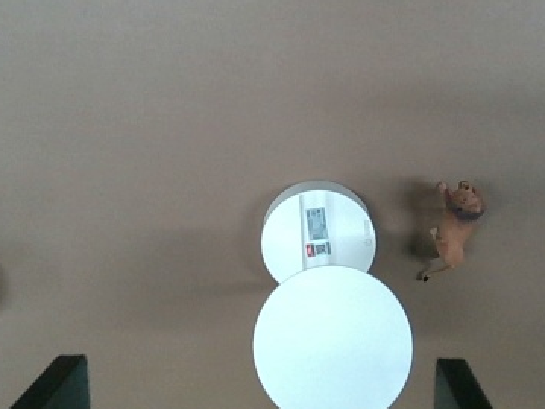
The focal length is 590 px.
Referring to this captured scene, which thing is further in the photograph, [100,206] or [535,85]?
[100,206]

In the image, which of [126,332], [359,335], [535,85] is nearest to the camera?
[359,335]

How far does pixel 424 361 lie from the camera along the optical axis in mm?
677

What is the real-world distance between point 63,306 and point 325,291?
360mm

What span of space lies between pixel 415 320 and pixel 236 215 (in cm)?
23.3

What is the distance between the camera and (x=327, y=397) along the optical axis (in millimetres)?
428

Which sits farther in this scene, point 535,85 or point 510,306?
point 510,306

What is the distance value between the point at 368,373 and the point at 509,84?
33.5 centimetres

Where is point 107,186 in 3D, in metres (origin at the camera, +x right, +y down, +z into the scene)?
(-0.173, -0.020, 0.627)

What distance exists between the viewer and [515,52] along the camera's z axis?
0.572m

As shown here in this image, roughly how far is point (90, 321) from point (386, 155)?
375 mm

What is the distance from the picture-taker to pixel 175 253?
64.6 centimetres

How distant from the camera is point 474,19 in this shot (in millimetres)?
564

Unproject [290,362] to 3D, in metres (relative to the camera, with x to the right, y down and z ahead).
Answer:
(0.014, 0.113, 0.431)

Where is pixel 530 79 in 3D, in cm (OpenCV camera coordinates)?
(26.3, -12.7, 58.0)

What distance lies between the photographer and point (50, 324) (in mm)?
677

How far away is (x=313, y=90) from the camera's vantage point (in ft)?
1.936

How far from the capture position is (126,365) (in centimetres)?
68.9

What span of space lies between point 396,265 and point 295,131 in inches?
7.30

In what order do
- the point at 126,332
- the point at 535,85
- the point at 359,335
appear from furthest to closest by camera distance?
the point at 126,332
the point at 535,85
the point at 359,335

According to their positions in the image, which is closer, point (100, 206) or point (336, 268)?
point (336, 268)

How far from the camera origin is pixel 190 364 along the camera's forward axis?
686mm

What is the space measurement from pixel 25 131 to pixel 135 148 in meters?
0.114
